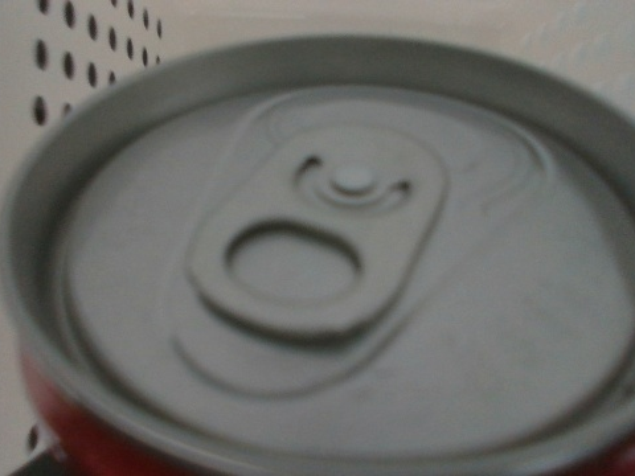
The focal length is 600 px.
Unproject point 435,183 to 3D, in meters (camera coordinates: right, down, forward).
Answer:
(0.035, -0.016, 0.178)

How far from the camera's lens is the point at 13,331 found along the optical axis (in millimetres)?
130

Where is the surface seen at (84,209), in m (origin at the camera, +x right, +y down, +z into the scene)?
(-0.061, -0.007, 0.156)

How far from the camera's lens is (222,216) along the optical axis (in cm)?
16.3

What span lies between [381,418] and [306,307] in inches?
1.45

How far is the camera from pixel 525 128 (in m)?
0.193

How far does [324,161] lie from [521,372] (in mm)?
81

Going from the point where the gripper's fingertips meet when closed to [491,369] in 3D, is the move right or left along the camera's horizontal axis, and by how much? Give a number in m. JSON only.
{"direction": "right", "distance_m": 0.026}

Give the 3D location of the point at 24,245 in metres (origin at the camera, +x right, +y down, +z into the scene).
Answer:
(-0.069, 0.002, 0.141)

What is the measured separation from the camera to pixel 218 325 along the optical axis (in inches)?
5.57

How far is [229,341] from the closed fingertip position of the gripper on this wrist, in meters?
0.031

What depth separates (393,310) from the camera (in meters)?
0.146

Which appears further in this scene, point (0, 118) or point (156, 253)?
point (156, 253)

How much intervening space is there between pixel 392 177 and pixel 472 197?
0.024 m

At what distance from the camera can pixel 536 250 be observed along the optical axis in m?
0.166

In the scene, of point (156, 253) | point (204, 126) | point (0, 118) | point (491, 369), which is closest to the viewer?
point (491, 369)

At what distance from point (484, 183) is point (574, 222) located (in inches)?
1.10

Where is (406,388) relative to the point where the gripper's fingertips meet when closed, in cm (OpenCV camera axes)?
(1.5, 0.0, 0.4)

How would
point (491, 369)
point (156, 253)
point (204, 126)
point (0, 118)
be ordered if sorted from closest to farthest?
point (491, 369) < point (0, 118) < point (156, 253) < point (204, 126)

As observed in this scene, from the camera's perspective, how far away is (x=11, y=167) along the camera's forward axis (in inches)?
5.20

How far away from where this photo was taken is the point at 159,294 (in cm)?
14.6

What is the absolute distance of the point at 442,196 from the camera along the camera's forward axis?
0.175 metres

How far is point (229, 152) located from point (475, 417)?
0.104 meters

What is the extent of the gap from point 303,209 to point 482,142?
0.208 ft

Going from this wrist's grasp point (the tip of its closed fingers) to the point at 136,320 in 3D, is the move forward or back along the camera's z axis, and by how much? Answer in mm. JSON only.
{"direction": "forward", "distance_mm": 21}

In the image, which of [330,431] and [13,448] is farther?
[13,448]

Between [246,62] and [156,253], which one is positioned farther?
[246,62]
